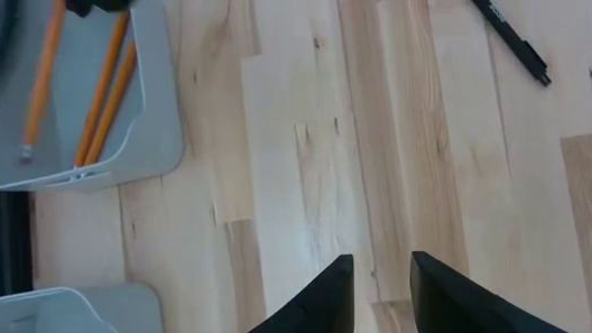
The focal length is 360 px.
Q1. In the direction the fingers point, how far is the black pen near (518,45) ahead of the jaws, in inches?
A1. 9in

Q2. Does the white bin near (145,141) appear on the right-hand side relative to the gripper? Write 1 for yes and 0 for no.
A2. 0

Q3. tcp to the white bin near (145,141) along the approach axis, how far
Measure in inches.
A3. 8in

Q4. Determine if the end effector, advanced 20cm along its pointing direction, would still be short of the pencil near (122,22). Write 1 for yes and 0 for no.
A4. 1

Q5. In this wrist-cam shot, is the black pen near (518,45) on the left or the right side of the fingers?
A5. Right

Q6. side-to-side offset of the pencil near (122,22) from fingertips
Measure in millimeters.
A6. 222mm to the left

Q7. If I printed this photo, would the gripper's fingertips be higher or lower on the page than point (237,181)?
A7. Lower

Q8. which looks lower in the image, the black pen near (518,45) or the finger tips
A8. The finger tips

